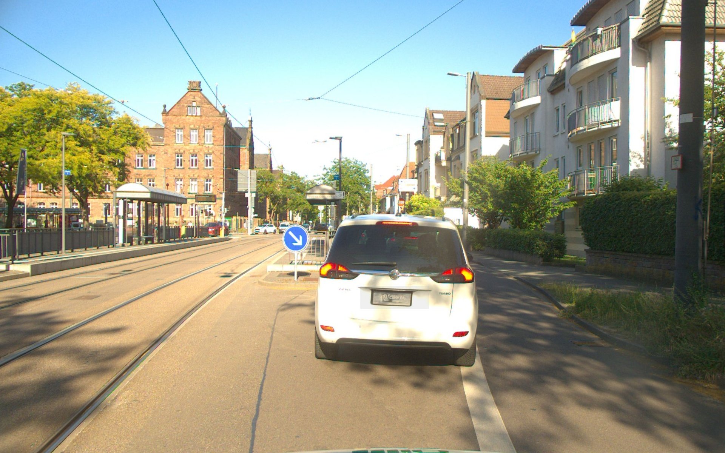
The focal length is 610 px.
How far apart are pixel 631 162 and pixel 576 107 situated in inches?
247

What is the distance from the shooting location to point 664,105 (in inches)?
936

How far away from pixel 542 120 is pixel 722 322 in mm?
30274

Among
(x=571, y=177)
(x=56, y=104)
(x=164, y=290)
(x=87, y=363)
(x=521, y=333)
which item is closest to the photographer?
(x=87, y=363)

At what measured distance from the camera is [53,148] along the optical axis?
167 feet

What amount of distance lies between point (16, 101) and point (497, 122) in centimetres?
4654

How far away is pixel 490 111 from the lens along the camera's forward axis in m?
50.0

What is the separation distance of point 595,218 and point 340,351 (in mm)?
14143

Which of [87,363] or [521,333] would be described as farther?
[521,333]

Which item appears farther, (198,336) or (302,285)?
(302,285)

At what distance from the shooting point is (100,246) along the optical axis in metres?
28.6

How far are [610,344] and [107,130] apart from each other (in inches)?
2197

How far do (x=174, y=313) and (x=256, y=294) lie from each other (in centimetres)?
279

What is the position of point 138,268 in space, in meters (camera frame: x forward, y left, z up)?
(20.33, 7.67, -1.47)

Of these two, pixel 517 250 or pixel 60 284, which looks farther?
pixel 517 250

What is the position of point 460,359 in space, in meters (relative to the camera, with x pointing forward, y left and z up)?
(6.74, -1.02, -1.44)

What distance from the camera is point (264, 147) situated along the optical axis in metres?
34.7

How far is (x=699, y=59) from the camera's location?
865cm

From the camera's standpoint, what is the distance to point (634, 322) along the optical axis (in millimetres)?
8974

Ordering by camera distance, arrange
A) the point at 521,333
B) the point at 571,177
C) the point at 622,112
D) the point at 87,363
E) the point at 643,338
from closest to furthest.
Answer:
the point at 87,363, the point at 643,338, the point at 521,333, the point at 622,112, the point at 571,177

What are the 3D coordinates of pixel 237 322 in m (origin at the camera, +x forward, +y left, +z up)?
(9.51, 2.05, -1.48)

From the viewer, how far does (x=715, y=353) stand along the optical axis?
6.36 metres

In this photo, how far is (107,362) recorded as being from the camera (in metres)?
6.77
